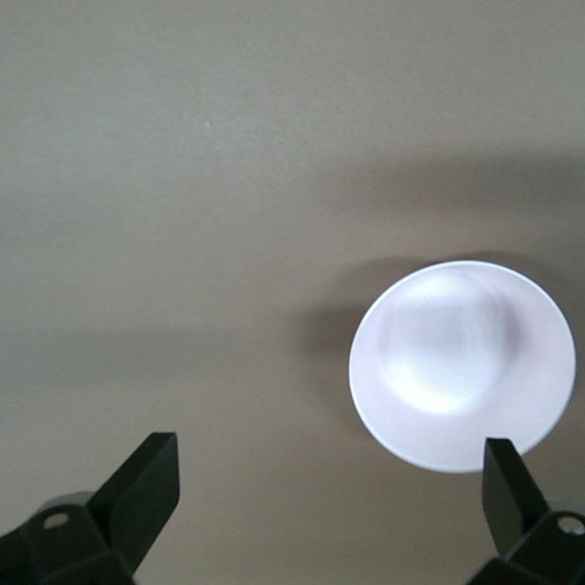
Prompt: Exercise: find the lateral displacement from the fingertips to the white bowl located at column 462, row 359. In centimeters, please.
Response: Looks like 6.9cm to the right.

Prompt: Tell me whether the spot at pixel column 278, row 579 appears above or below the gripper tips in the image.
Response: The spot at pixel column 278, row 579 appears below the gripper tips in the image.

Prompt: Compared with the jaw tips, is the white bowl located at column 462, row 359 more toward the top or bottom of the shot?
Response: The white bowl located at column 462, row 359 is closer to the top edge than the jaw tips.

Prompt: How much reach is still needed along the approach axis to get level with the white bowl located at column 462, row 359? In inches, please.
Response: 5.9in in the pointing direction.

